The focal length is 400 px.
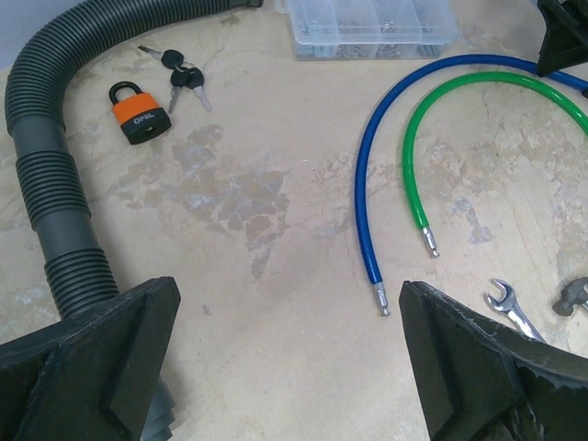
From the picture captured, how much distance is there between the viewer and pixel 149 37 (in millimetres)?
458

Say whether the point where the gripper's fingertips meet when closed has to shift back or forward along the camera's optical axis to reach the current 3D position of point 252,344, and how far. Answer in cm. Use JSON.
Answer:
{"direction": "forward", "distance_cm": 21.3}

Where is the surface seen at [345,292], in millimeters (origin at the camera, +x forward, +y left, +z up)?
(390, -51, -71)

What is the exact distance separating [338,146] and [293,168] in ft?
0.197

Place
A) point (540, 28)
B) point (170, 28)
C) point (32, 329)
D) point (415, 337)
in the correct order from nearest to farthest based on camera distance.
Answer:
point (415, 337) → point (32, 329) → point (170, 28) → point (540, 28)

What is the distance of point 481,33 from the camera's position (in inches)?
21.18

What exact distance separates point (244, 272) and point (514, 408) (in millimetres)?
327

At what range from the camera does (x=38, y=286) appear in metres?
0.354

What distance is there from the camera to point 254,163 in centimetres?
42.3

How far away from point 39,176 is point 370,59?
15.07 inches

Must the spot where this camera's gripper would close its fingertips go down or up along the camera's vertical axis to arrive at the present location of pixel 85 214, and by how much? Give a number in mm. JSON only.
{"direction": "up", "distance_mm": 30}

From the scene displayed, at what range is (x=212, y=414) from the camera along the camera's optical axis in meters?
0.338

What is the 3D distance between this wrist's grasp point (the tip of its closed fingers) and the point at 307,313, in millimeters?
238

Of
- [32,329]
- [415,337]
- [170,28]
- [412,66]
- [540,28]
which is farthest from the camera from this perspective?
[540,28]

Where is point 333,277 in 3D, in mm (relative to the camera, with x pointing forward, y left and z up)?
(393, -39, -56)

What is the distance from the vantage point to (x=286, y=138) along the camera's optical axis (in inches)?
17.27

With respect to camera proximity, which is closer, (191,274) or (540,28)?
(191,274)

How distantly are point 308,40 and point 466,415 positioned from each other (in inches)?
17.09

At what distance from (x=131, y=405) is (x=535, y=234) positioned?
18.22 inches

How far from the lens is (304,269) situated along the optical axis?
15.43 inches

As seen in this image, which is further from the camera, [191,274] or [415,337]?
[191,274]

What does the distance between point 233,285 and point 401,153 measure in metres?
0.239

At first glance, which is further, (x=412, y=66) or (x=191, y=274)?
(x=412, y=66)

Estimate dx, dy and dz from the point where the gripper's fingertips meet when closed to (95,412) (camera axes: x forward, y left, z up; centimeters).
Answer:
(-5.5, 4.4, -2.0)

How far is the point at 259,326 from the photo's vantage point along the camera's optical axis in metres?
0.368

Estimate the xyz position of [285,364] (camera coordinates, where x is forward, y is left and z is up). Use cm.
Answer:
(36.0, 0.8, -13.1)

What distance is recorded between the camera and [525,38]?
0.548m
